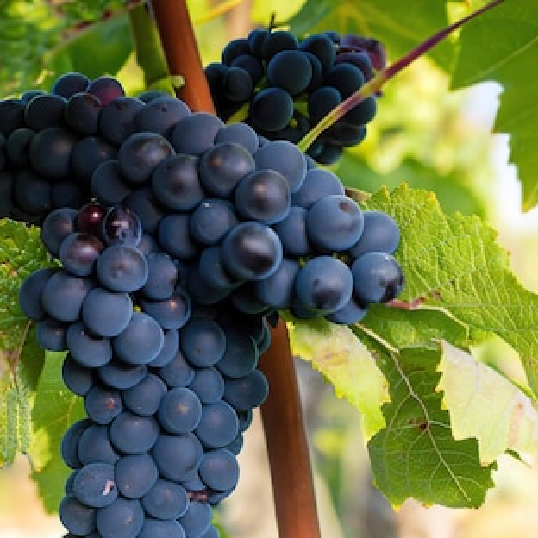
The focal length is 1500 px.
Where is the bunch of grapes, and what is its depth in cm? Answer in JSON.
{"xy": [297, 85], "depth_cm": 48.1}
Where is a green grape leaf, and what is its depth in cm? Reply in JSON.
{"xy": [485, 304], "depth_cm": 44.6}
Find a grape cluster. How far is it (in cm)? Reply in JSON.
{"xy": [37, 147], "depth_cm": 43.2}
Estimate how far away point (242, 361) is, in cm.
43.7
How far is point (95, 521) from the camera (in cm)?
42.5
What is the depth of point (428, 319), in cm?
45.3
